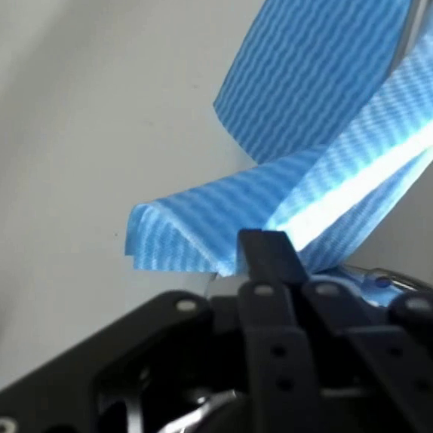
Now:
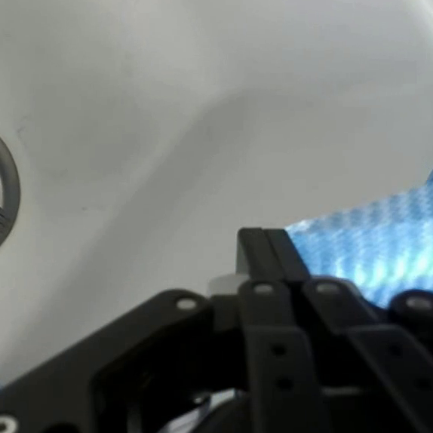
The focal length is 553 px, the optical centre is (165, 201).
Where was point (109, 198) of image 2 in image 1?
[1, 62]
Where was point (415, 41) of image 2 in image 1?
out of view
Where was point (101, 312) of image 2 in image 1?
[2, 175]
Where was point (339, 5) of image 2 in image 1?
out of view
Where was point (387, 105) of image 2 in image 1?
out of view
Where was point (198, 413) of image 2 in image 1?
moved
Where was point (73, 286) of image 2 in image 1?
out of view
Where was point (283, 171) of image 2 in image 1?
[175, 32]
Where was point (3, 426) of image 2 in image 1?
on the gripper
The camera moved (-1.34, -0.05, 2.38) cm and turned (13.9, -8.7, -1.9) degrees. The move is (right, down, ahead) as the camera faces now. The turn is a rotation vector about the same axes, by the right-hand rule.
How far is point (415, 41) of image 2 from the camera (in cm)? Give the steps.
Same point in image 1: out of view, so can't triangulate
Depth: about 42.0 cm
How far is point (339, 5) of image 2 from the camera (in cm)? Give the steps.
Same point in image 1: out of view, so can't triangulate
Depth: about 42.1 cm
